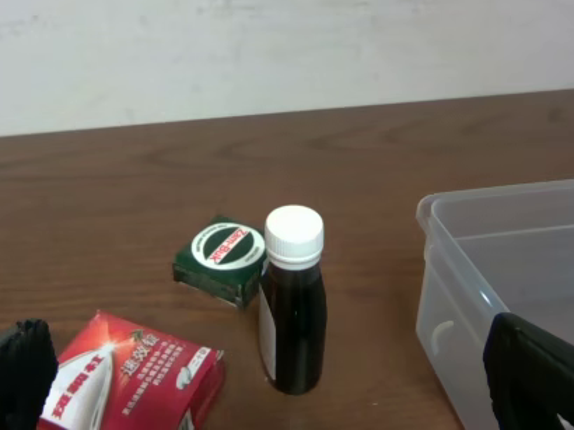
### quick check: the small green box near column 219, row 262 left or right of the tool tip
left

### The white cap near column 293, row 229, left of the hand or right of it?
right

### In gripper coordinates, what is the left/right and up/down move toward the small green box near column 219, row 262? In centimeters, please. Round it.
left: 3 centimeters; down: 13 centimeters

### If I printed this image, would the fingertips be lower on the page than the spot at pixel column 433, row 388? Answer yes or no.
no

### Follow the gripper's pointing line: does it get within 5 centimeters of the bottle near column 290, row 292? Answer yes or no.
no

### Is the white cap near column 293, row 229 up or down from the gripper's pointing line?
down

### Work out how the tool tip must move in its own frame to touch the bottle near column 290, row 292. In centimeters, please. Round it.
right: 2 centimeters; down: 8 centimeters; forward: 11 centimeters

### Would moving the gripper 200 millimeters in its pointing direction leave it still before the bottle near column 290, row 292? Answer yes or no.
no

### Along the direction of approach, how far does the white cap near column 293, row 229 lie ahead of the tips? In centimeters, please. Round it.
roughly 12 centimeters

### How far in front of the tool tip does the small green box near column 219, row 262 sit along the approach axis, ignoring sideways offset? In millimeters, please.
roughly 203 millimeters

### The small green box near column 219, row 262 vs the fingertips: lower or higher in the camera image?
higher

